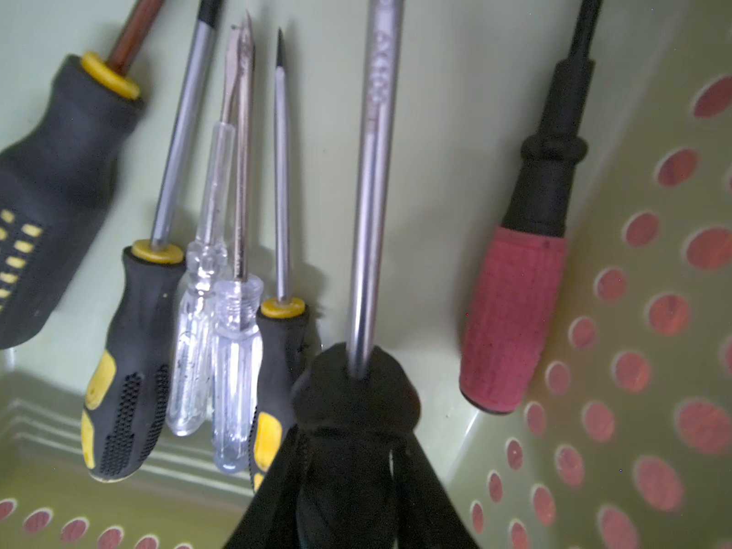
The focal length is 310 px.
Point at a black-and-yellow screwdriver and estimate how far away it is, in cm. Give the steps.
Pixel: (126, 393)
Endpoints: (111, 481), (185, 69)
Span in the image = √((185 - 111)² + (481 - 69)²) = 419 px
Physical span ≈ 13.3 cm
Depth = focal length · physical span / span in the image = 310 · 13.3 / 419 = 9.8 cm
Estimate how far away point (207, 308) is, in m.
0.110
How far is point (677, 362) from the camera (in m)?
0.065
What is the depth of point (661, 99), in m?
0.080
